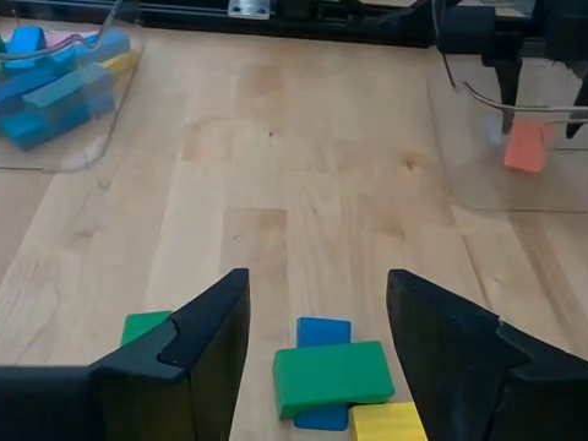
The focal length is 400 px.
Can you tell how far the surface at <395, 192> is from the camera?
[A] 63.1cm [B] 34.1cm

[B] 34.1cm

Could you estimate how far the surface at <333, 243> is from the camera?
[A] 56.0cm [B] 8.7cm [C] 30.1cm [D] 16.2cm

[C] 30.1cm

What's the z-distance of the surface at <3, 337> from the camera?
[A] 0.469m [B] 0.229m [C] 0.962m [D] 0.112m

[B] 0.229m

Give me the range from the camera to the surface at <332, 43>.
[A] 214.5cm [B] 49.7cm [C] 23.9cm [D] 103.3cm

[B] 49.7cm

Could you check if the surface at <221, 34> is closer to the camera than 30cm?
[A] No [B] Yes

[A] No

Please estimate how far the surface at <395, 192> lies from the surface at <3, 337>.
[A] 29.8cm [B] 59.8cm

[A] 29.8cm

